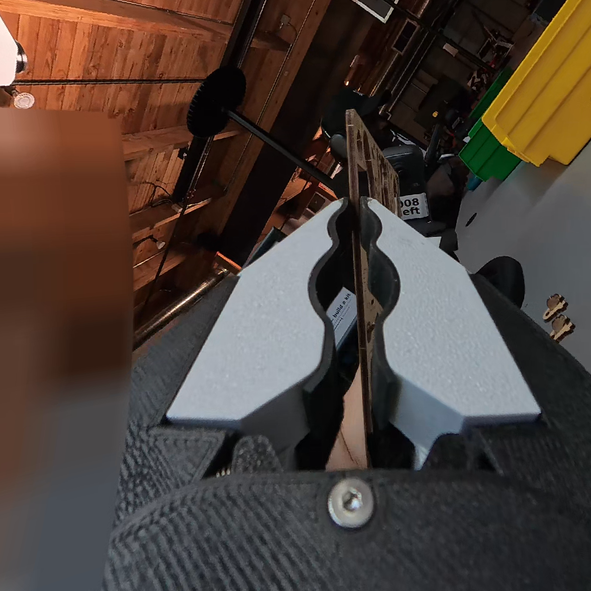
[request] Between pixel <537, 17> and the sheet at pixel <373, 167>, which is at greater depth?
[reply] pixel <537, 17>
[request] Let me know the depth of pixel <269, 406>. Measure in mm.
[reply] ~71 mm
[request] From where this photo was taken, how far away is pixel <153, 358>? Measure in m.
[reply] ~0.083 m
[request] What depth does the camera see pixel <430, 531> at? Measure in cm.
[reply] ~5.1 cm
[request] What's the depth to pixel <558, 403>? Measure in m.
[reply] ~0.063 m
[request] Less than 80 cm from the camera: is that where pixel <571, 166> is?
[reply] yes
